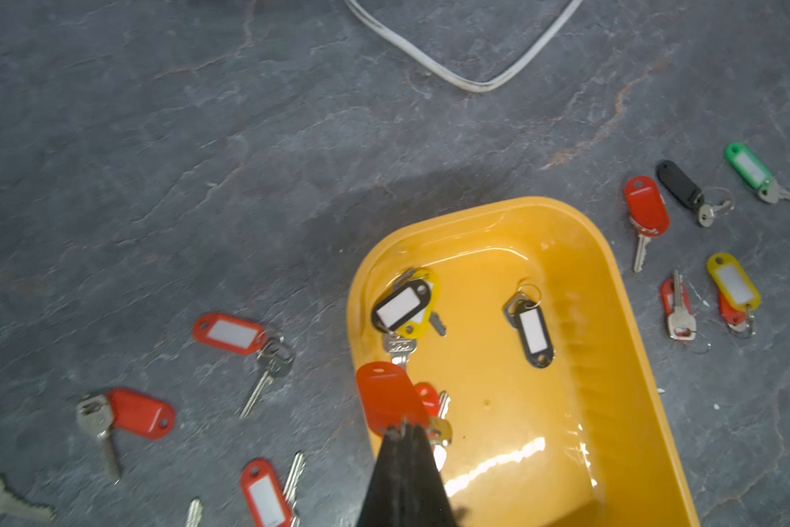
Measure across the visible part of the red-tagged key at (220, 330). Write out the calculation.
Physical size ≈ 5.1 cm
Edges: (195, 324), (265, 343)
Size in the image = √((265 − 195)² + (343 − 324)²) = 73 px
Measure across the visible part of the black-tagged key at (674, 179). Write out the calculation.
Physical size ≈ 4.9 cm
Edges: (658, 163), (699, 204)
Size in the image = √((699 − 658)² + (204 − 163)²) = 58 px
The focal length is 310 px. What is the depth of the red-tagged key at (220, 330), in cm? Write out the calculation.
Depth = focal length × physical size ÷ size in the image = 310 × 5.1 ÷ 73 = 21.7 cm
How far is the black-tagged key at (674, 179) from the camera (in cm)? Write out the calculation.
Depth = focal length × physical size ÷ size in the image = 310 × 4.9 ÷ 58 = 26.2 cm
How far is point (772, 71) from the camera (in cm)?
30.8
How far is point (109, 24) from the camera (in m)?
0.24
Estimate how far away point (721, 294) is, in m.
0.27
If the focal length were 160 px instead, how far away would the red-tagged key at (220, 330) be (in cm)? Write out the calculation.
Depth = focal length × physical size ÷ size in the image = 160 × 5.1 ÷ 73 = 11.2 cm
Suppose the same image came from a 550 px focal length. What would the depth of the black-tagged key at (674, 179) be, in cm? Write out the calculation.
Depth = focal length × physical size ÷ size in the image = 550 × 4.9 ÷ 58 = 46.5 cm
